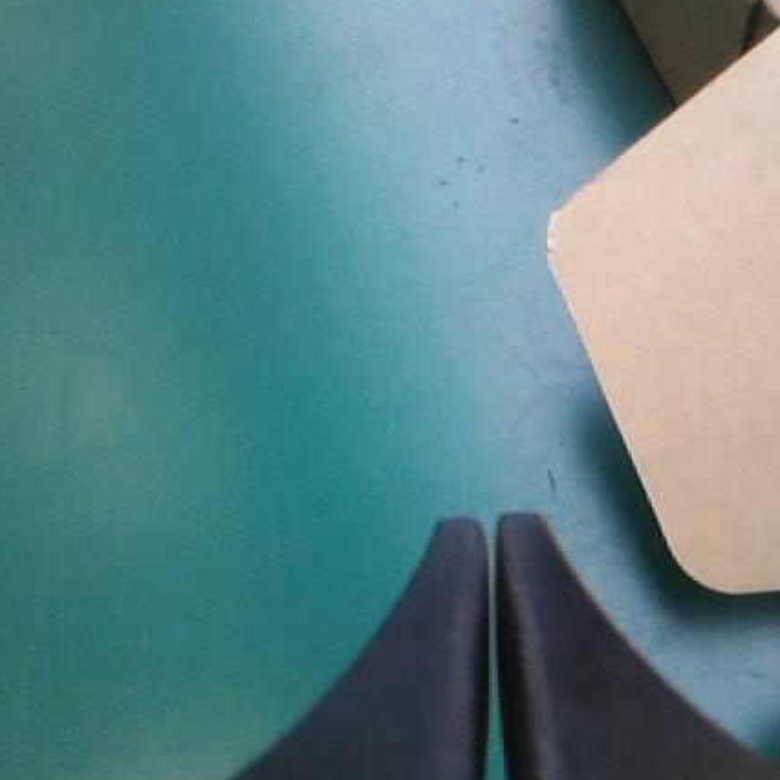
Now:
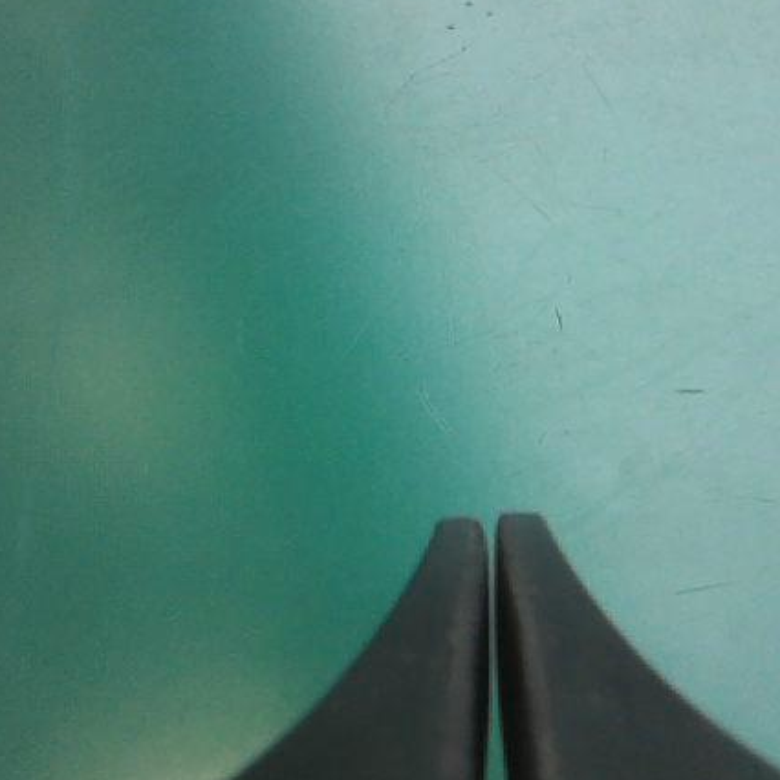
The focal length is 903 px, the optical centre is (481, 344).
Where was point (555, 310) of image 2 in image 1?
[547, 472]
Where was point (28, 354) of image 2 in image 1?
[31, 511]
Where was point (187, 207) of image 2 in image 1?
[188, 361]
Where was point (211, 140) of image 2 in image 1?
[211, 291]
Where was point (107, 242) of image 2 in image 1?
[109, 395]
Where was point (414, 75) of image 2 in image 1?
[409, 230]
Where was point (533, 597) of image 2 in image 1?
on the gripper
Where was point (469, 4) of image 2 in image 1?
[461, 159]
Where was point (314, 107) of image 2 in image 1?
[311, 259]
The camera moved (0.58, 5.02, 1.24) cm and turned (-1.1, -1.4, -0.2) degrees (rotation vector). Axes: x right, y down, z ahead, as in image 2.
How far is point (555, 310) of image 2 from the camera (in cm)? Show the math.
In image 1: (547, 472)
Lens distortion: small
With the camera's turn undone = (547, 472) rotated by (1.1, 1.4, 0.2) degrees = (569, 455)
Shift in y = 455 - 310 = 145 px
Pixels from centre = 455 - 344 = 111 px
Depth = (focal length * move down - pixels from centre * move ahead) / shift = (903 * 5.02 - 111 * 1.24) / 145 = (4533.06 - 137.64) / 145 = 4395.42 / 145 = 30.3 cm
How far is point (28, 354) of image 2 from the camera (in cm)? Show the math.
In image 1: (31, 511)
Lens distortion: small
With the camera's turn undone = (31, 511) rotated by (1.1, 1.4, 0.2) degrees = (59, 490)
Shift in y = 490 - 354 = 136 px
Pixels from centre = 490 - 344 = 146 px
Depth = (focal length * move down - pixels from centre * move ahead) / shift = (903 * 5.02 - 146 * 1.24) / 136 = (4533.06 - 181.04) / 136 = 4352.02 / 136 = 32.0 cm
